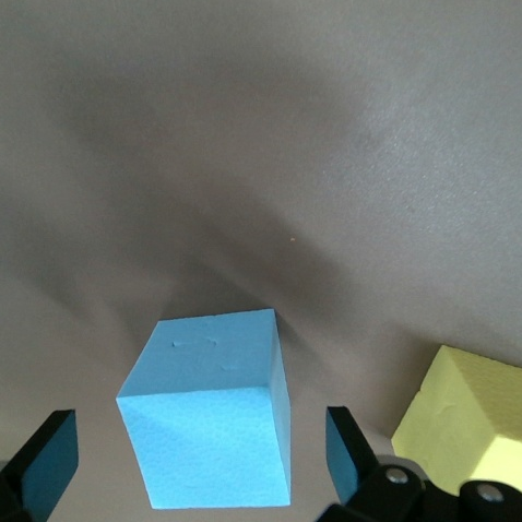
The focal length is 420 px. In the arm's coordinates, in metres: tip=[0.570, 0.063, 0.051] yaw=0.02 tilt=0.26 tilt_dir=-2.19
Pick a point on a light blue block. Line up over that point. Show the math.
Light blue block: at (208, 408)
Where the gripper would land: (202, 415)
Error right in the image ≈ 0.003 m
Error up in the image ≈ 0.007 m
Image right, in the arm's axes = (cos(yaw), sin(yaw)) = (cos(0.02), sin(0.02)) = (1.000, 0.020)
Image up, in the arm's axes = (-sin(yaw), cos(yaw)) = (-0.020, 1.000)
Move = error right · image right + error up · image up = 0.003 · (1.000, 0.020) + 0.007 · (-0.020, 1.000) = (0.003, 0.007) m
Goal = tip + move = (0.570, 0.063) + (0.003, 0.007) = (0.573, 0.070) m
Length of the move = √(0.003² + 0.007²) = 0.008 m
Already lined up (within 0.02 m)? 0.008 < 0.02, so yes
